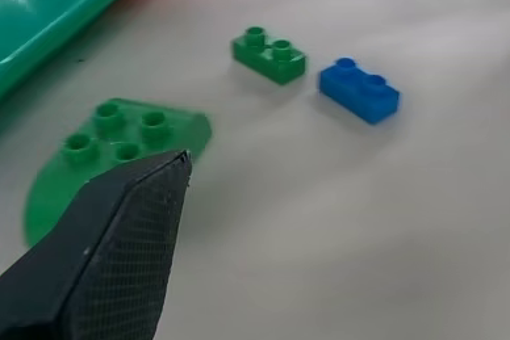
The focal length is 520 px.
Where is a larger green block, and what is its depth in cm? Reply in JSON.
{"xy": [125, 130], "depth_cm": 16.1}
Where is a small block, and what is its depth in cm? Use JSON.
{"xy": [364, 92], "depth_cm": 19.9}
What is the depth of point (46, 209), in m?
0.14
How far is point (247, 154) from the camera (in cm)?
18.2
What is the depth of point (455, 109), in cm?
20.4
